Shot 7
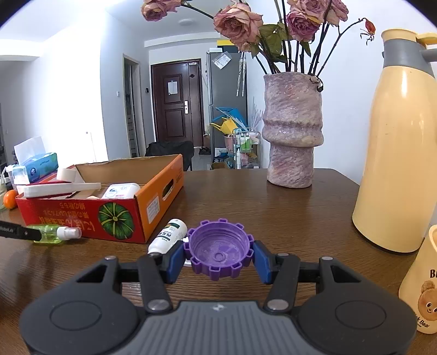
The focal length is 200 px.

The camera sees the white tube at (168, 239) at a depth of 9.0 in.
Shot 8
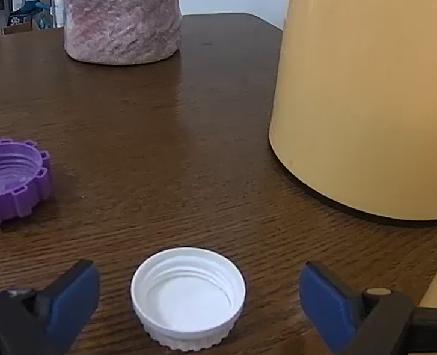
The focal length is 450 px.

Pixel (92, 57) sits 14.2 in from the camera.
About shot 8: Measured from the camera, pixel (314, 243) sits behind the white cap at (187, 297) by 1.8 in.
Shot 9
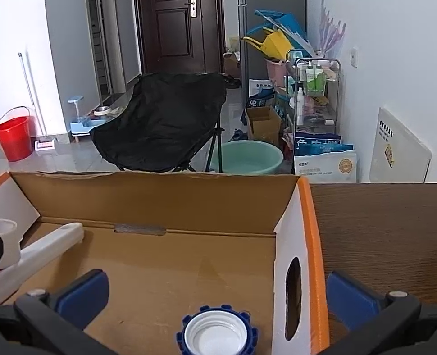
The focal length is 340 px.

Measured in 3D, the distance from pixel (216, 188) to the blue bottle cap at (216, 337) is 5.6 in.
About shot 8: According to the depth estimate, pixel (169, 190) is 9.1 in from the camera.
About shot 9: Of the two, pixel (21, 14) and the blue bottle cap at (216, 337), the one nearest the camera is the blue bottle cap at (216, 337).
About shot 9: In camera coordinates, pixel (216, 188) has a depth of 12.1 in.
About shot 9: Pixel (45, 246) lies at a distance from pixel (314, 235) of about 8.8 in.
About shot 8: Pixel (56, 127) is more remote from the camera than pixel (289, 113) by 1.5 in.
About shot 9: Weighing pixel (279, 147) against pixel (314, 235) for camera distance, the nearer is pixel (314, 235).
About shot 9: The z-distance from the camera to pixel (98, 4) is 126.2 in.
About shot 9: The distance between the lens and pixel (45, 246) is 10.4 in.
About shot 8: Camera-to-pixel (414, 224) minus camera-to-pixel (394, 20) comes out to 1.9 in.
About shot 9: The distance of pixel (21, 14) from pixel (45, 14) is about 8.8 in.
